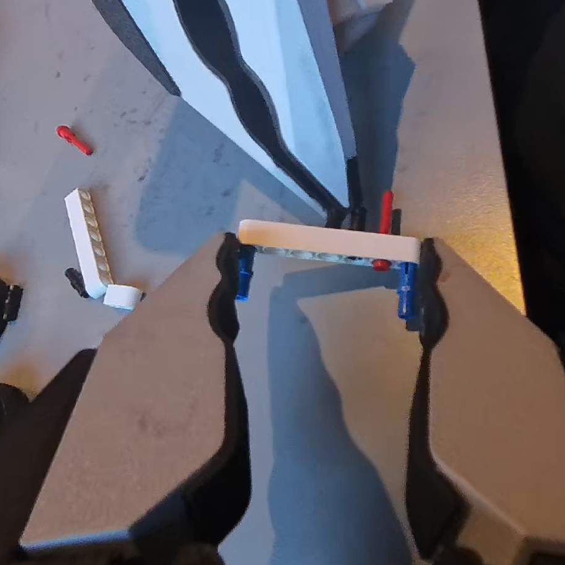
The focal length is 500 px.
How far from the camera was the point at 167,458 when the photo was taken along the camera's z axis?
74mm

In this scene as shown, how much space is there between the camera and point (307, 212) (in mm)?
177

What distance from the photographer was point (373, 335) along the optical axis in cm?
15.2

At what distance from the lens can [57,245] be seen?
0.778 ft

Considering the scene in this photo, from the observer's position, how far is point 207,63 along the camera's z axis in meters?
0.152

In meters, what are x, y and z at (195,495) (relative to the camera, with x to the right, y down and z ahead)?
(-0.011, 0.029, 0.069)

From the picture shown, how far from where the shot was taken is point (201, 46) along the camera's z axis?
15.3cm

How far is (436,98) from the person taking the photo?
6.50 inches

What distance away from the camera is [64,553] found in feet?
0.210

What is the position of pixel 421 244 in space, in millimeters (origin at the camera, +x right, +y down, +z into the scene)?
(39, -10, 132)

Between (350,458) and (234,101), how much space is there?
110mm

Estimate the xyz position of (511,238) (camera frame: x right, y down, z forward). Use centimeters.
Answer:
(6.8, -1.3, 14.0)

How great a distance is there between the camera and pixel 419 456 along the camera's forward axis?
0.072 meters
